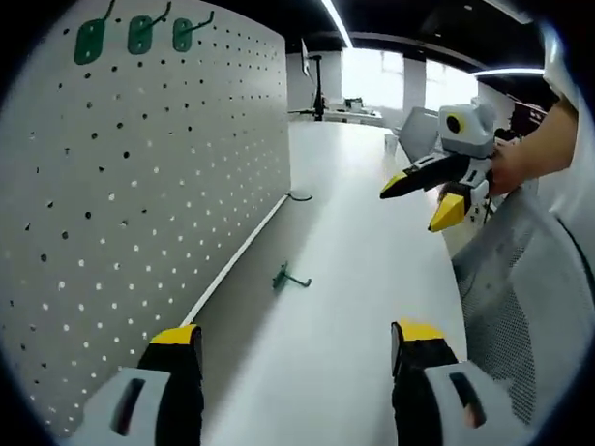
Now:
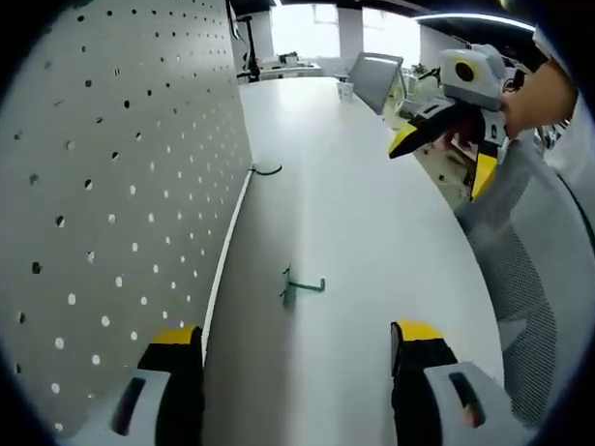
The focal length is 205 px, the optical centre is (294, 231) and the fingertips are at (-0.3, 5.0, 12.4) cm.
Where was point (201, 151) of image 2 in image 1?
[246, 167]
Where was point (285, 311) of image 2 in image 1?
[273, 292]
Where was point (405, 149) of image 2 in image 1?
[396, 192]
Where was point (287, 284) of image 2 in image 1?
[281, 274]
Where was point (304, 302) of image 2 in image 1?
[289, 290]
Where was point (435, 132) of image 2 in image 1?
[427, 180]
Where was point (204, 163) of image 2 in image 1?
[246, 177]
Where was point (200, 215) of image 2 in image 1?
[225, 219]
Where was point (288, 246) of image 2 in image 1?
[294, 251]
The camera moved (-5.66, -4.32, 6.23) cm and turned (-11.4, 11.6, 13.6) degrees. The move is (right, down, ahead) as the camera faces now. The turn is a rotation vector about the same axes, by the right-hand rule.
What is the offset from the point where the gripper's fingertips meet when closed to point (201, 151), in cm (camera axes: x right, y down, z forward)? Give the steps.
Match in image 1: (246, 167)
Lens distortion: too large to triangulate
Estimated depth ≈ 18.6 cm
Right of the camera ≈ -9.7 cm
Down from the camera ≈ -8.3 cm
From the fingertips = (right, down, depth) − fingertips = (-9.7, -8.3, 18.6) − (-0.3, 5.0, 12.4) = (-9.4, -13.3, 6.2) cm
Between the fingers? no
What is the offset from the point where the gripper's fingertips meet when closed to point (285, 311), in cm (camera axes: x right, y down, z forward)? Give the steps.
Match in image 1: (273, 292)
Lens distortion: small
Without the rotation = (273, 292) rotated by (11.4, -11.6, -13.6) degrees = (242, 259)
Shift in y = 259 − 311 = -52 px
Pixels from centre = 259 − 231 = 28 px
Depth = (focal length × move down − pixels from centre × move ahead) / shift = (205 × (-4.32) − 28 × 6.23) / (-52) = (-885.6 − 174.44) / (-52) = -1060.04 / (-52) = 20.4 cm
Right of the camera ≈ -0.9 cm
Down from the camera ≈ 8.3 cm
From the fingertips = (right, down, depth) − fingertips = (-0.9, 8.3, 20.4) − (-0.3, 5.0, 12.4) = (-0.6, 3.3, 8.0) cm
Between the fingers? no
